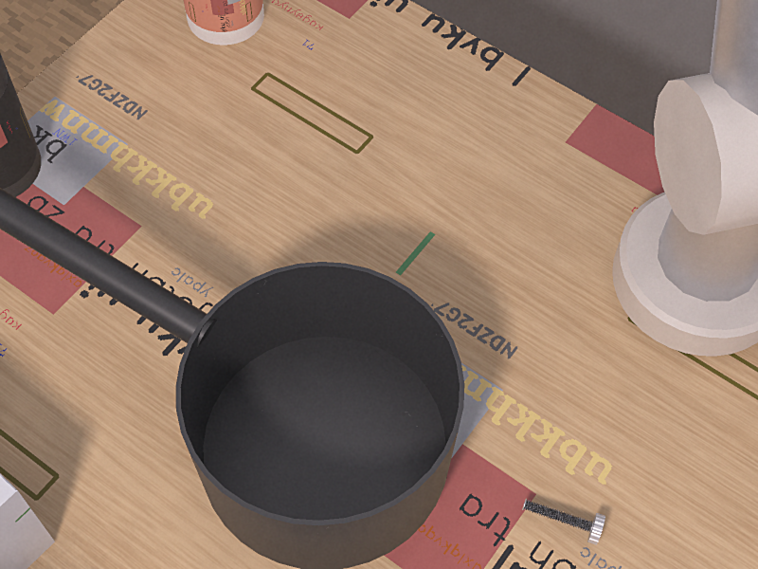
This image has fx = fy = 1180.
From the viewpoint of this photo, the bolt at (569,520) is 74 centimeters away.
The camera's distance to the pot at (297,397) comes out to 79 centimeters.
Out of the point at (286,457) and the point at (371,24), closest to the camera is the point at (286,457).
